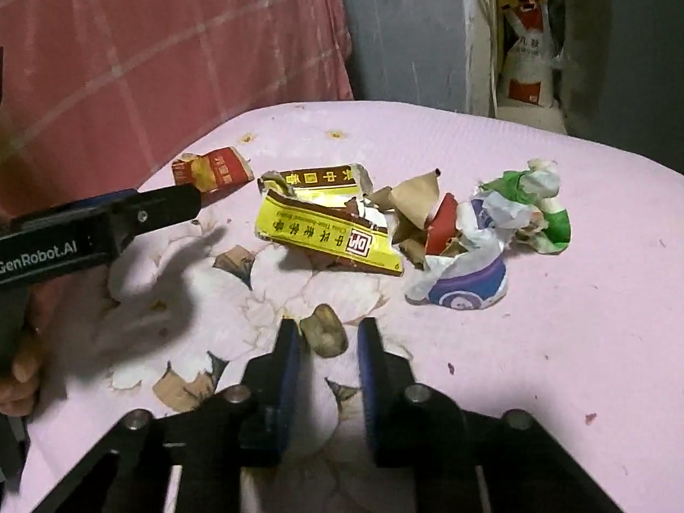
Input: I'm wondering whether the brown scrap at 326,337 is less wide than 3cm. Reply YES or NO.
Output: YES
